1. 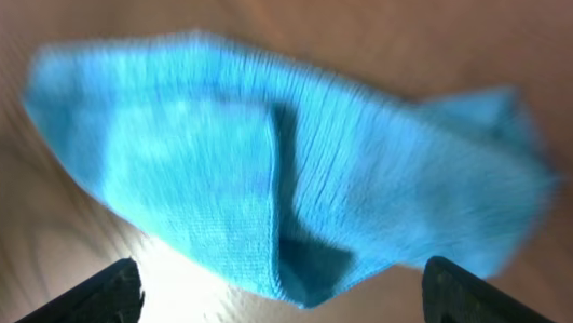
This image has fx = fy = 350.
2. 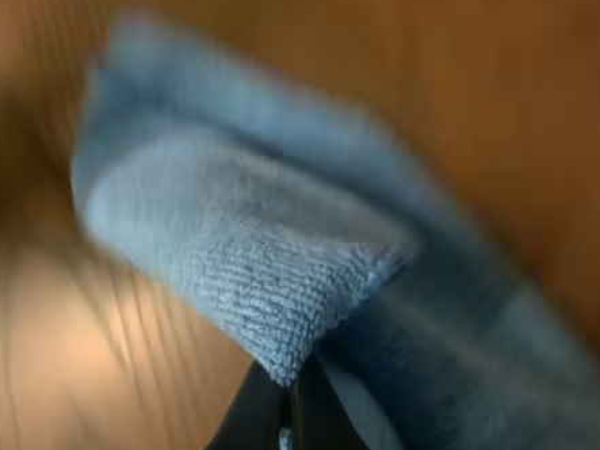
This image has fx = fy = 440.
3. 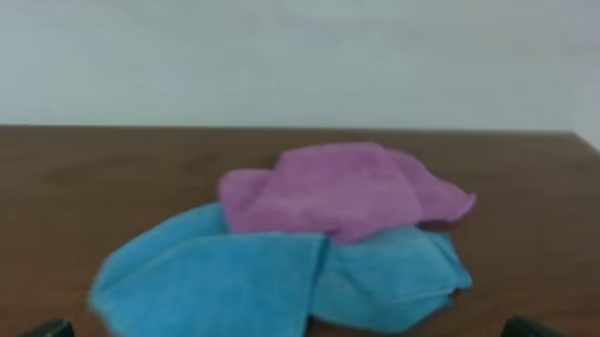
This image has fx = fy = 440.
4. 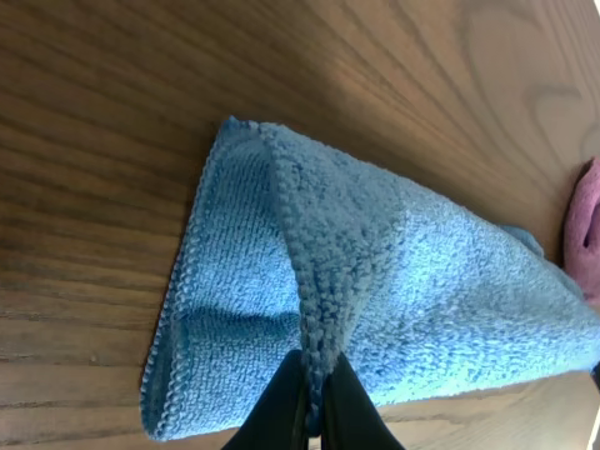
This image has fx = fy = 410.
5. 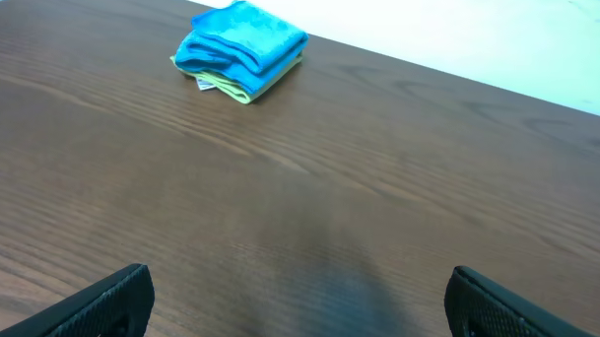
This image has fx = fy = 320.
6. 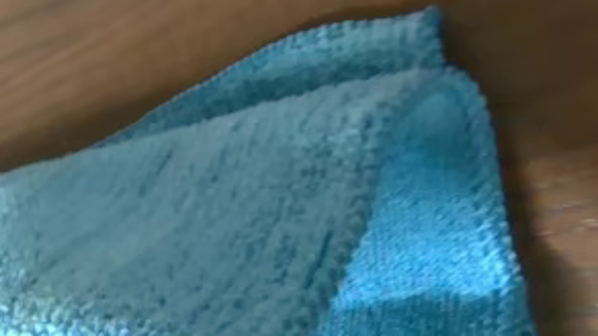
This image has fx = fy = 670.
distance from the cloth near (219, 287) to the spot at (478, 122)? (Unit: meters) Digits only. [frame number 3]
0.455

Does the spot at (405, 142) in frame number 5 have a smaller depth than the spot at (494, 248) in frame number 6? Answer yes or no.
No.

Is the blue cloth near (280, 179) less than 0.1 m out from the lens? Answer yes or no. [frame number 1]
No.

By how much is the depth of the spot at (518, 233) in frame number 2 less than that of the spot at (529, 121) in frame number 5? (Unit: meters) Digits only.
0.298

